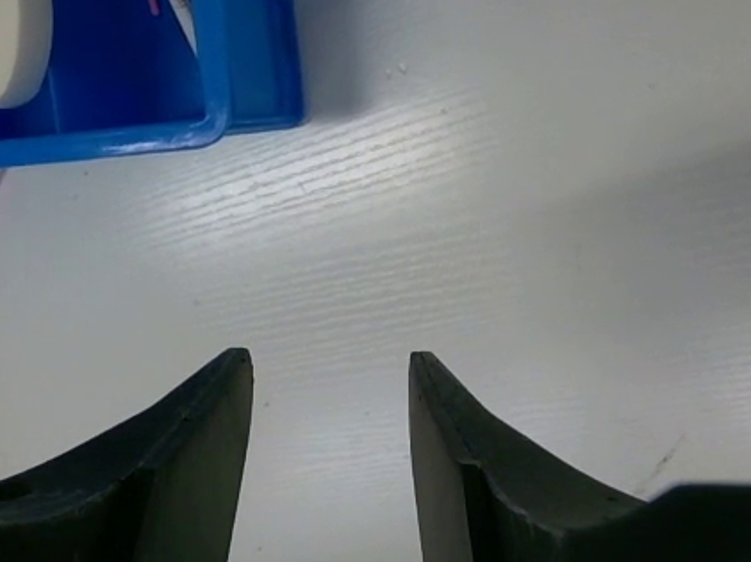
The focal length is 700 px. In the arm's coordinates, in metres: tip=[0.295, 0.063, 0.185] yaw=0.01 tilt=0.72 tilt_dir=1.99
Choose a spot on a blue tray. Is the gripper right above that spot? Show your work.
Blue tray: pixel (127, 91)
Spot straight below the gripper: (474, 240)
Gap right in the picture: about -0.157 m
Gap up in the picture: about 0.064 m
Picture right, in the arm's axes = (cos(yaw), sin(yaw)) = (cos(0.01), sin(0.01)) = (1.000, 0.010)
Picture up, in the arm's axes = (-sin(yaw), cos(yaw)) = (-0.010, 1.000)
Move = gap right * picture right + gap up * picture up = -0.157 * (1.000, 0.010) + 0.064 * (-0.010, 1.000) = (-0.158, 0.062) m
New position = tip + move = (0.295, 0.063) + (-0.158, 0.062) = (0.137, 0.125) m
Distance to move = sqrt((-0.158)^2 + 0.062^2) = 0.170 m
Lined up (within 0.02 m)? 0.170 >= 0.02, so no
